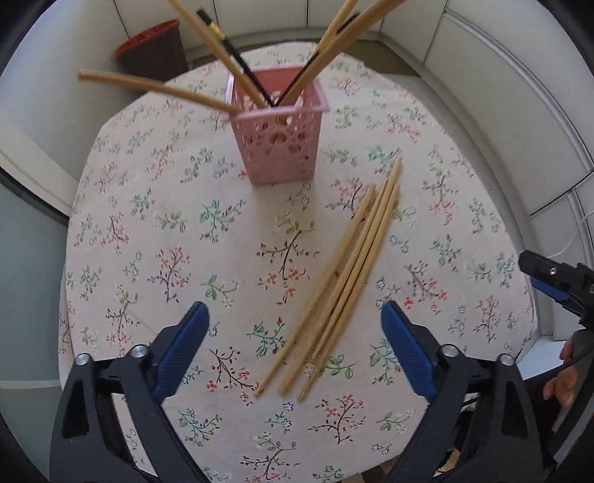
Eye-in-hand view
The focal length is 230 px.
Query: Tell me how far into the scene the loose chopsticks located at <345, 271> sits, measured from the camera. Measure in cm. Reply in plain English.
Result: 20.4 cm or so.
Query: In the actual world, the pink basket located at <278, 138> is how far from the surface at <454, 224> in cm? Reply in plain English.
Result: That's roughly 21.7 cm.
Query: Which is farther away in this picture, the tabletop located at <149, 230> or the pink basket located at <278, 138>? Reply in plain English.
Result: the tabletop
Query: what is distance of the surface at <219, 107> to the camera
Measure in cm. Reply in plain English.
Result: 12.6 cm from the camera.
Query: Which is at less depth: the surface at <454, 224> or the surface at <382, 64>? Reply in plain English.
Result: Should be the surface at <454, 224>.
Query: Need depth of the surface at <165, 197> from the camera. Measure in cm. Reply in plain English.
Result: 23.3 cm, roughly.
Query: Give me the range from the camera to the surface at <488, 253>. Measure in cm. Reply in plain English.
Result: Its depth is about 21.2 cm.
